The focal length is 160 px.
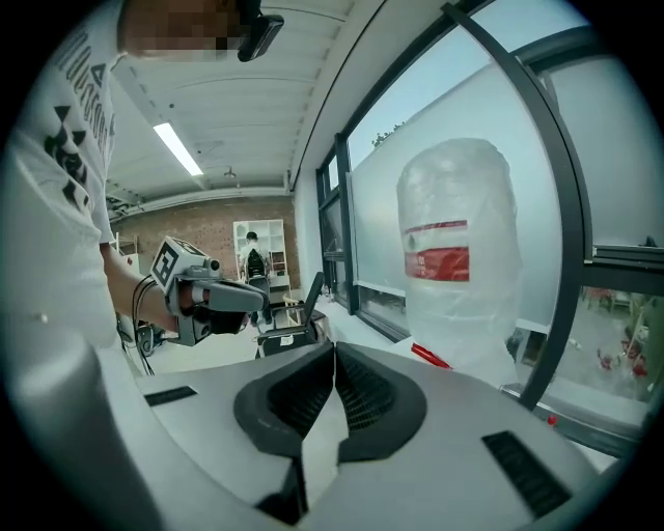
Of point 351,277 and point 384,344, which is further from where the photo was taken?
point 351,277

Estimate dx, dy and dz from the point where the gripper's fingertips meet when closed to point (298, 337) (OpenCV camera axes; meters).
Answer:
(-0.306, 0.554, 1.142)

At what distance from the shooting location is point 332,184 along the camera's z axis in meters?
2.254

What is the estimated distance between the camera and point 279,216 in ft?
10.735

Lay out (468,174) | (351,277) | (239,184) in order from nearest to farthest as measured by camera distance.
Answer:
1. (468,174)
2. (351,277)
3. (239,184)

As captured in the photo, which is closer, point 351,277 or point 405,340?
point 405,340

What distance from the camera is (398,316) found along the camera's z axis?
4.358ft

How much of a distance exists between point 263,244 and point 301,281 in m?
1.153

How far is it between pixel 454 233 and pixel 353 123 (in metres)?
1.924

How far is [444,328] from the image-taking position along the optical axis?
0.245 meters

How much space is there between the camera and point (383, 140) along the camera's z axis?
106.5cm

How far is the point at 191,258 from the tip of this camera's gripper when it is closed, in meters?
0.219

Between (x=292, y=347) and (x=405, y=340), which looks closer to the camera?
(x=405, y=340)

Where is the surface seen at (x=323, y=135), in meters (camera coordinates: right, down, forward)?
(-0.148, -1.677, 1.637)

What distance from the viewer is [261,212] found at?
315.6cm

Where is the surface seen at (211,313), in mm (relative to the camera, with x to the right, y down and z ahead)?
(-195, 74, 202)

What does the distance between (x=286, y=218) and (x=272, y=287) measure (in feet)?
5.130

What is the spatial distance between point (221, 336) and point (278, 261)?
1813 mm

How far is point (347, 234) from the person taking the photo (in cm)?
176.9

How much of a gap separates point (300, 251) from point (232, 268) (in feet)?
5.050

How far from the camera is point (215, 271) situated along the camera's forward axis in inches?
8.59

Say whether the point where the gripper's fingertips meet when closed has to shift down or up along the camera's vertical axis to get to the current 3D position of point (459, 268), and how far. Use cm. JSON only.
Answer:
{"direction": "up", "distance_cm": 5.1}

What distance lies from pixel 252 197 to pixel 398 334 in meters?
3.694

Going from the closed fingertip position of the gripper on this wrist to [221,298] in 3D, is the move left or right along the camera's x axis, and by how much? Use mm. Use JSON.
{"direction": "left", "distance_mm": 137}

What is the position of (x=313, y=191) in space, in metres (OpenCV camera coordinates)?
(-0.370, -1.332, 2.574)

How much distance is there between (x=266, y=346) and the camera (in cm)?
112.3

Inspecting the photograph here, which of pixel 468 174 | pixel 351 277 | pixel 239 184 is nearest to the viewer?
pixel 468 174
